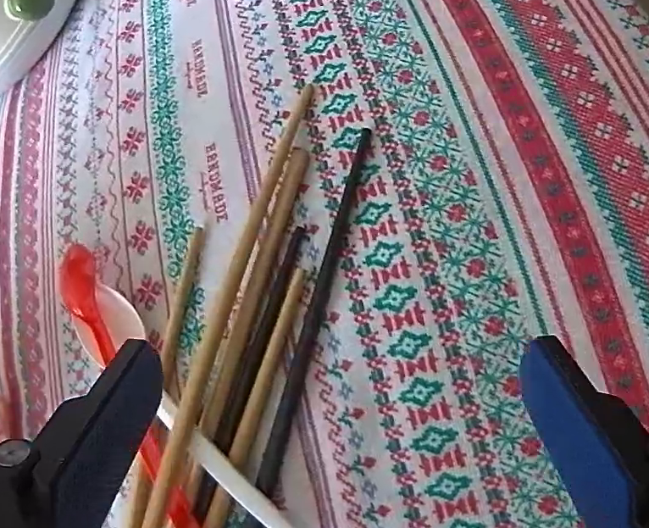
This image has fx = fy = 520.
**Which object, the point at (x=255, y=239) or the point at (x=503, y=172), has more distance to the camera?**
I'd go with the point at (x=255, y=239).

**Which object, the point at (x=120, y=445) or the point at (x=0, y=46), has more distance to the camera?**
I'd go with the point at (x=0, y=46).

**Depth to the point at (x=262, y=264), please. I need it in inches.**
About 8.4 in.

